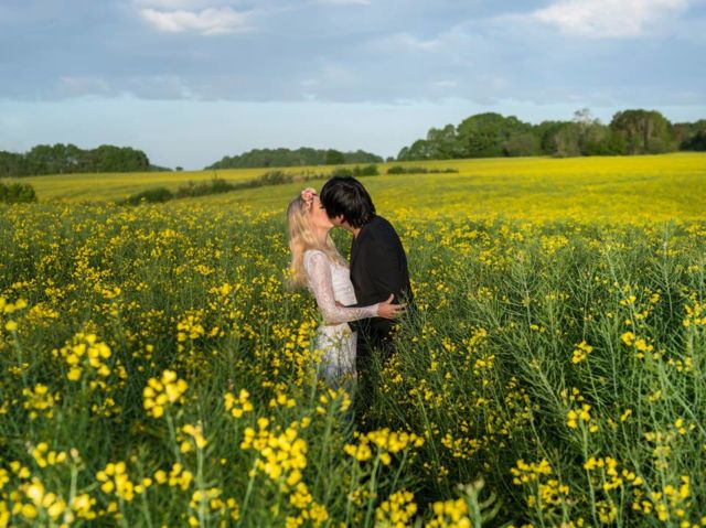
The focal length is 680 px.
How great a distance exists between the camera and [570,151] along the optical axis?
2640 inches

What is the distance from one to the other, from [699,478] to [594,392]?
2.95 ft

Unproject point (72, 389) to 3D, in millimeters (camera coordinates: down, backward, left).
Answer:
(538, -2918, 1202)

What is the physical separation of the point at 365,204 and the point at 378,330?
1007 millimetres

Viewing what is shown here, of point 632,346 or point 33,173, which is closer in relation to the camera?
point 632,346

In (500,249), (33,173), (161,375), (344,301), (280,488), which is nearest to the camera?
(280,488)

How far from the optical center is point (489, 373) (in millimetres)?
4129

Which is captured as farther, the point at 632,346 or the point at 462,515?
the point at 632,346

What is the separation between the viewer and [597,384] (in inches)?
150

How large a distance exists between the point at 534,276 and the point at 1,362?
3715mm

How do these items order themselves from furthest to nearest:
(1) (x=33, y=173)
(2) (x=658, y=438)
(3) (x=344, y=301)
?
(1) (x=33, y=173)
(3) (x=344, y=301)
(2) (x=658, y=438)

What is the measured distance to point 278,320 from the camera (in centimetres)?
524

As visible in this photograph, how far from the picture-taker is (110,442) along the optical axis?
259cm

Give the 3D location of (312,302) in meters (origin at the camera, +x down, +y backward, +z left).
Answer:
(0.35, -6.13, 0.36)

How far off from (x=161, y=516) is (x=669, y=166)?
37716 millimetres

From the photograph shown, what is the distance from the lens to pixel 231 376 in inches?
127

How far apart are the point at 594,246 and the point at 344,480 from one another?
6013mm

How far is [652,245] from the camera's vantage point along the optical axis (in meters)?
7.36

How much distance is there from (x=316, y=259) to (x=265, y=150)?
72.8m

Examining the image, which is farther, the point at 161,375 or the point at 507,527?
the point at 161,375

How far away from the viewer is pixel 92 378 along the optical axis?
3074mm

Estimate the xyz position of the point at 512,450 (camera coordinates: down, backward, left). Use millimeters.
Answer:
(963, -3521, -823)

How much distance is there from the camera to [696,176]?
28.3 meters
